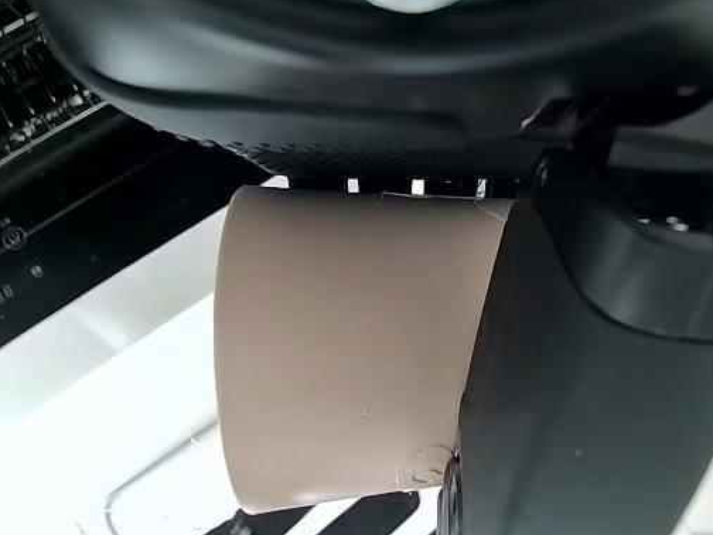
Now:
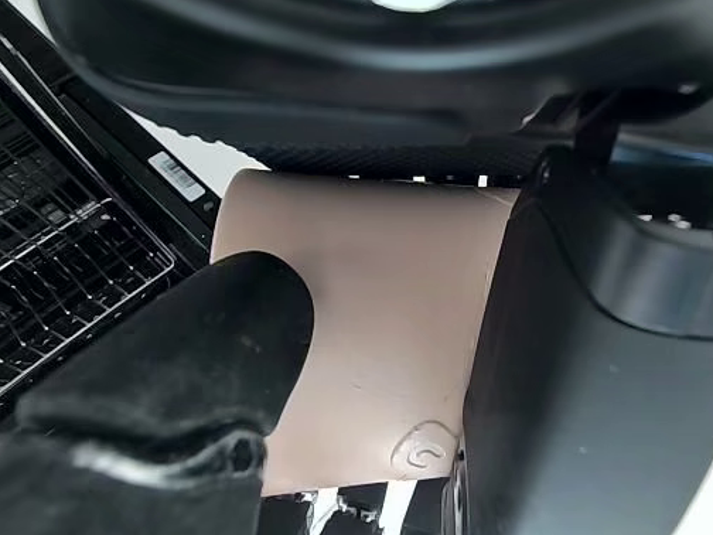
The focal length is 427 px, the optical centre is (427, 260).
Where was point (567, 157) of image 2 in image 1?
on the gripper
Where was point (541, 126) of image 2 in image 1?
on the gripper
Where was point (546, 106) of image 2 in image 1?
on the gripper
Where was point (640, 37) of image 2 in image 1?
on the gripper
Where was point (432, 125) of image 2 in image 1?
on the gripper
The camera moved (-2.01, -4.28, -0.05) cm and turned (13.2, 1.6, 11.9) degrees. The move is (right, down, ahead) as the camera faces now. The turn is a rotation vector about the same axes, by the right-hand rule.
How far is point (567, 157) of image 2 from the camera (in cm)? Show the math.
Match in image 1: it moves with the camera, so can't triangulate
Depth ≈ 6.3 cm
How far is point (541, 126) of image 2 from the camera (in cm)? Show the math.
Match in image 1: it moves with the camera, so can't triangulate
Depth ≈ 7.1 cm
